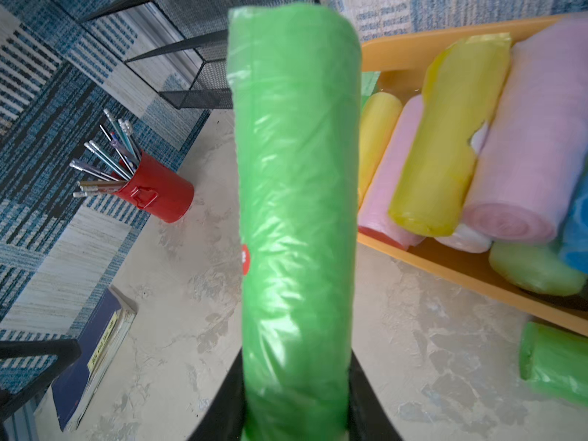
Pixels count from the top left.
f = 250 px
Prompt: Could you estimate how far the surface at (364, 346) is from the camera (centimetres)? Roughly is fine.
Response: 26

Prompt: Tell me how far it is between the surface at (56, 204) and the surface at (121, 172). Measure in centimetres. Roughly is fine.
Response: 16

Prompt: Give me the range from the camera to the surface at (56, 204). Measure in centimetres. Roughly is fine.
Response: 49

